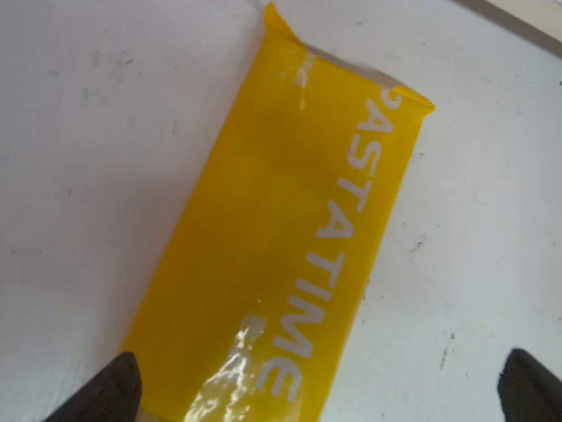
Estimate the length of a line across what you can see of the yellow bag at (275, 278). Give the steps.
Real size ~ 7.7 cm
Opposite edges: (170, 240), (356, 308)
Size in pixels = sqrt((356 - 170)**2 + (308 - 240)**2) = 198 px
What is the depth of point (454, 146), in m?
0.205
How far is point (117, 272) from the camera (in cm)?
14.3
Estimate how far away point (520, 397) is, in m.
0.082
